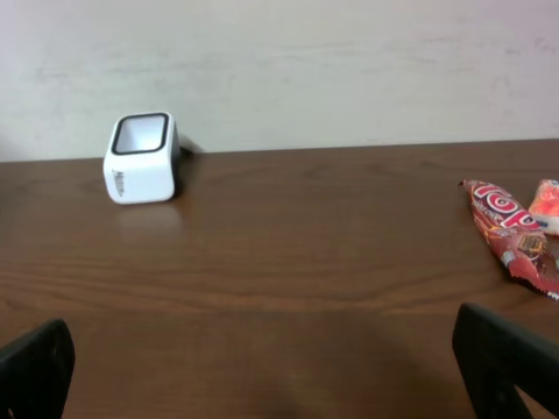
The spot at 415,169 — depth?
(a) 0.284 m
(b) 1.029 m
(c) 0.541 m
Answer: c
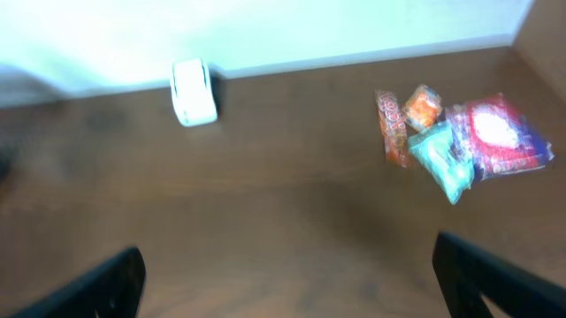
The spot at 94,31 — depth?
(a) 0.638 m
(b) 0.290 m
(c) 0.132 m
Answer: a
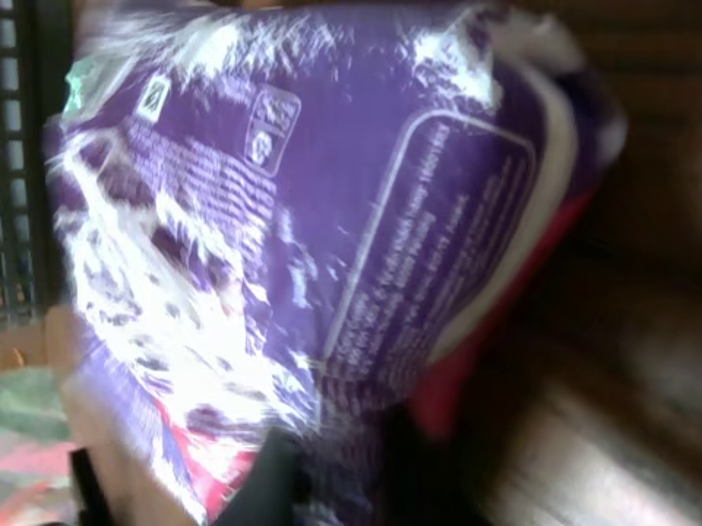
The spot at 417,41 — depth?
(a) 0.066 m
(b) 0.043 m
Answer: a
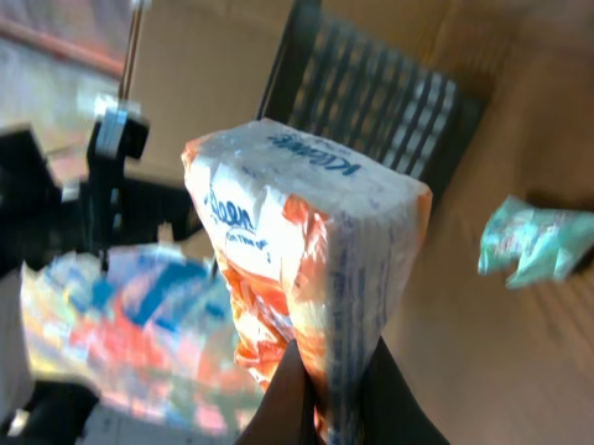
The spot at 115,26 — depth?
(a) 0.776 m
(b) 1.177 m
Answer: b
